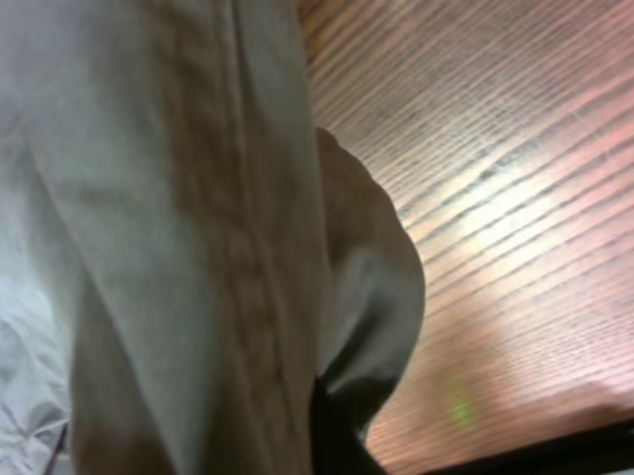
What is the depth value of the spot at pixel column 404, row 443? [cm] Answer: About 31 centimeters.
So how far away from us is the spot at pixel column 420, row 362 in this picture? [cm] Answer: Roughly 26 centimeters from the viewpoint.
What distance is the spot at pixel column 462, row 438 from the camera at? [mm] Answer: It's 299 millimeters away.
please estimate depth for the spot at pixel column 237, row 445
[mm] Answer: Estimated at 62 millimeters.
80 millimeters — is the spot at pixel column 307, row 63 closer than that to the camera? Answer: no
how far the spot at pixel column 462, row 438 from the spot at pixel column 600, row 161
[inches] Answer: approx 8 inches
